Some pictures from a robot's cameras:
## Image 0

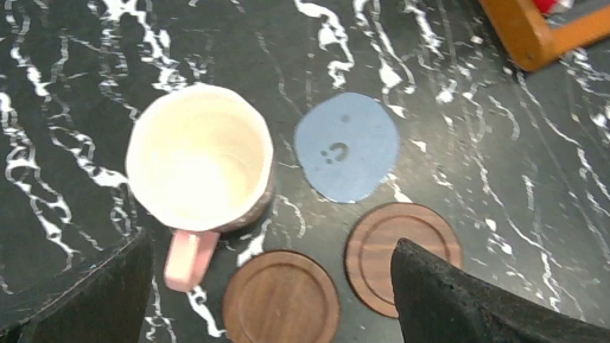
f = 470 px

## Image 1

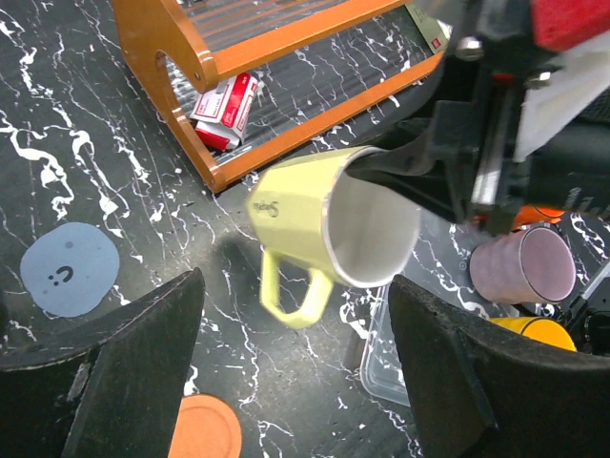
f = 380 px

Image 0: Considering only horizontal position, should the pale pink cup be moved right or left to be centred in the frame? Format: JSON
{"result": "right"}
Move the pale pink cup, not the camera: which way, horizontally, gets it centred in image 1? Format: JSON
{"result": "left"}
